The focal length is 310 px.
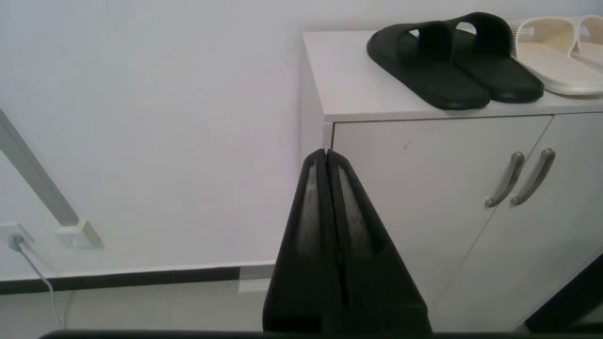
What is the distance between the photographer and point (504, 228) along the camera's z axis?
1.403 ft

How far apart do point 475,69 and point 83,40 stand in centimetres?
53.8

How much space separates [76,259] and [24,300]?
22.1 centimetres

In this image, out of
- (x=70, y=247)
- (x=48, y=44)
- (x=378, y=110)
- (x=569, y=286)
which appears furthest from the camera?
(x=70, y=247)

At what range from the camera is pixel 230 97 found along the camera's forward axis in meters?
0.539

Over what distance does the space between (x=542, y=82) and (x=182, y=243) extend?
0.764 meters

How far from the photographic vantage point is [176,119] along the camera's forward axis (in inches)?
21.89

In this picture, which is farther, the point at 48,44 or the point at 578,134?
the point at 48,44

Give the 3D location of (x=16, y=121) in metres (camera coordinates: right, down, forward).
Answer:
(-0.488, -0.088, 0.531)

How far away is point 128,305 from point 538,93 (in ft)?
3.217

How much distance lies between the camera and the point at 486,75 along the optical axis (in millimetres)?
316

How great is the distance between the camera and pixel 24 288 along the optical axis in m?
0.832

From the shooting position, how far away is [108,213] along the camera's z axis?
68.7 cm

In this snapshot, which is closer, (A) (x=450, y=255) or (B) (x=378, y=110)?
(B) (x=378, y=110)

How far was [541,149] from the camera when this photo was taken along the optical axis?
336 millimetres

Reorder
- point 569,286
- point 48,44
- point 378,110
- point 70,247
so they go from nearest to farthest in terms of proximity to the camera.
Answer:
point 378,110 → point 48,44 → point 569,286 → point 70,247

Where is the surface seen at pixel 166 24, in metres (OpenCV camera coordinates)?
(-0.197, -0.220, 0.459)

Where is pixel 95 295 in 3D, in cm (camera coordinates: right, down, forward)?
(-55.8, 34.1, 84.3)

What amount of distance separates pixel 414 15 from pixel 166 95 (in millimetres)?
429

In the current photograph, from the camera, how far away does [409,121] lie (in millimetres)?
289

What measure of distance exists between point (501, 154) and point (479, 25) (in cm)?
15.5

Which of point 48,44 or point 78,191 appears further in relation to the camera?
point 78,191

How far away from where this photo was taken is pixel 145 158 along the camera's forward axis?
602 mm
